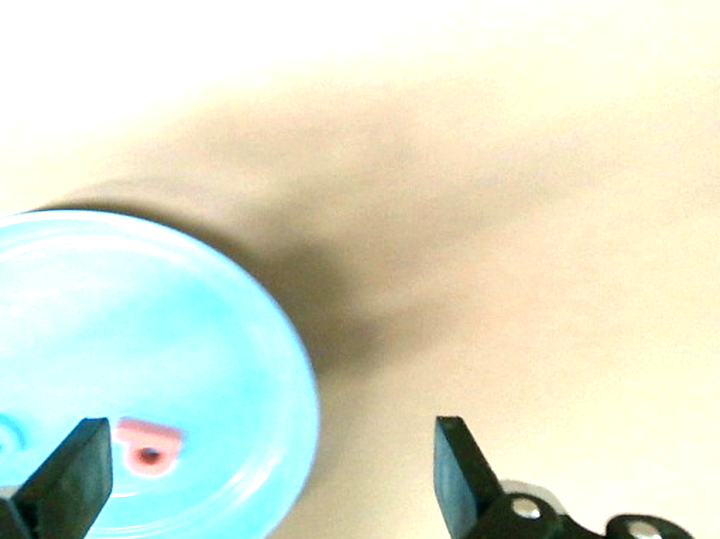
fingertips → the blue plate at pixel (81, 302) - 12.1 centimeters
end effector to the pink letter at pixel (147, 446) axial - 8.9 centimeters
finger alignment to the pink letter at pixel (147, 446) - left by 6.7 centimeters, then down by 5.2 centimeters
